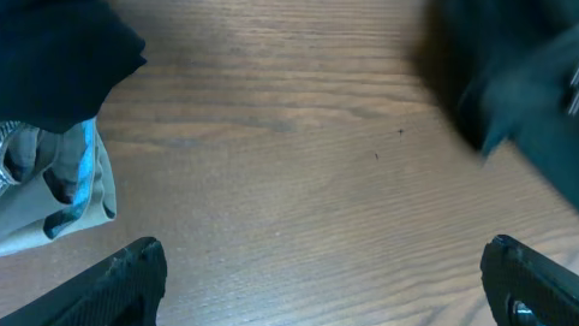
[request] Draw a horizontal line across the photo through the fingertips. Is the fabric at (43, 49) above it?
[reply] yes
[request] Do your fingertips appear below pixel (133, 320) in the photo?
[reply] no
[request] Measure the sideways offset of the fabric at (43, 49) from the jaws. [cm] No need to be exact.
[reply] left 15
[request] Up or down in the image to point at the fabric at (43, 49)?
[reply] up
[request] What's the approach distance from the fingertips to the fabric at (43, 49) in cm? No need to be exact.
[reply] 13
